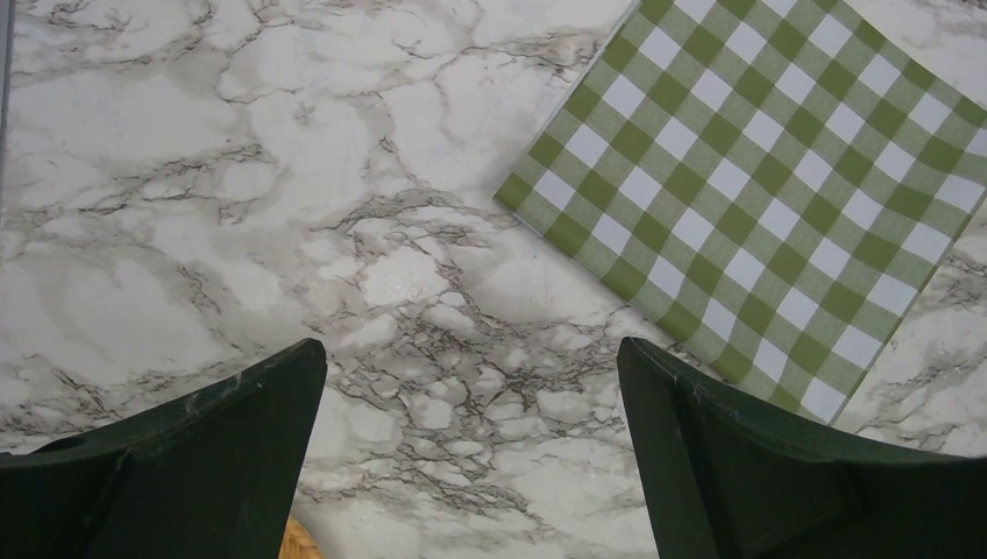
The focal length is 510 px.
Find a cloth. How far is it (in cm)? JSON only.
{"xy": [748, 174], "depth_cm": 37.9}
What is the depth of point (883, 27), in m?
0.40
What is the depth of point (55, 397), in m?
0.33
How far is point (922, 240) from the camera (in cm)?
37.6
